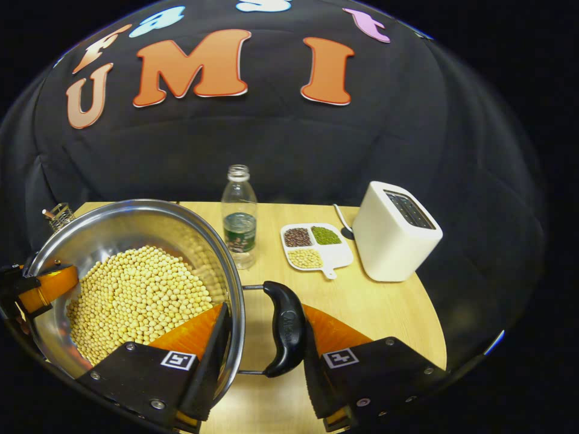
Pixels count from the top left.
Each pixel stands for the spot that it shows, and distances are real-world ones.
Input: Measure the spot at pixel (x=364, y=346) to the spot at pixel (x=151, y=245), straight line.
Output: Approx. 24.3 centimetres.
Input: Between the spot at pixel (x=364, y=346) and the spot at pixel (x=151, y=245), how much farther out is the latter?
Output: Approx. 13.2 centimetres.
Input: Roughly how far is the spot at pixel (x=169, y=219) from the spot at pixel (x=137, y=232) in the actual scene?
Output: Approx. 6.3 centimetres.
